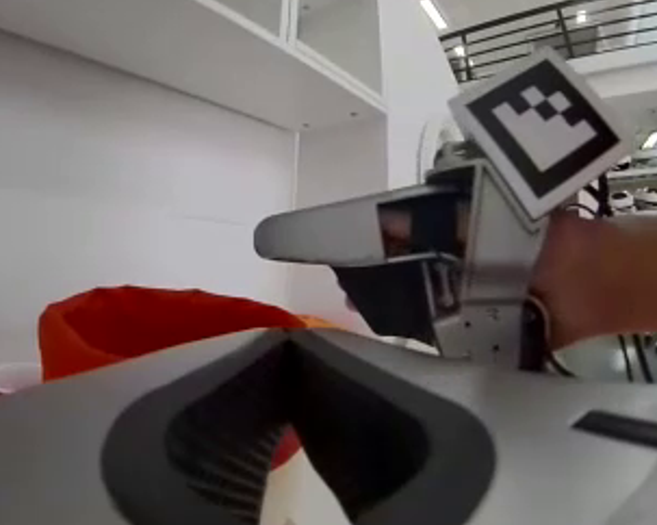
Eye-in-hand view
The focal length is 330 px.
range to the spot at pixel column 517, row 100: 11.9 cm
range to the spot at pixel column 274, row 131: 67.0 cm
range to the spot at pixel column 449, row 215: 15.4 cm
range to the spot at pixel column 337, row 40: 61.3 cm
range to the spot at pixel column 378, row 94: 57.9 cm
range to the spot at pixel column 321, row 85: 45.8 cm
